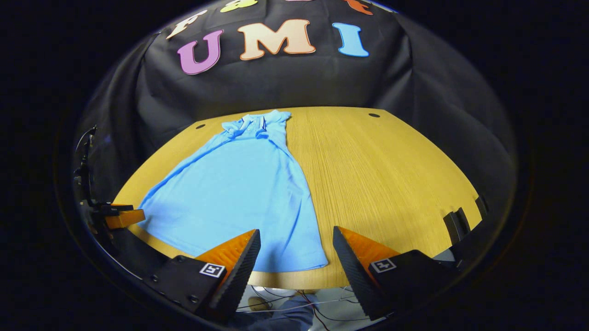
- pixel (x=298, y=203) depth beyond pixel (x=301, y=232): 38 millimetres
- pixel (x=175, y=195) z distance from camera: 233 millimetres
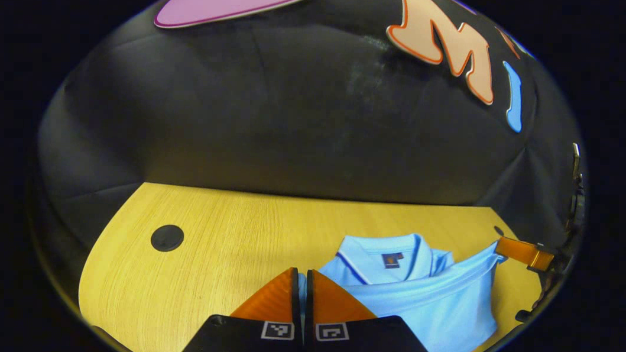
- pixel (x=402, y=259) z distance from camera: 228 millimetres
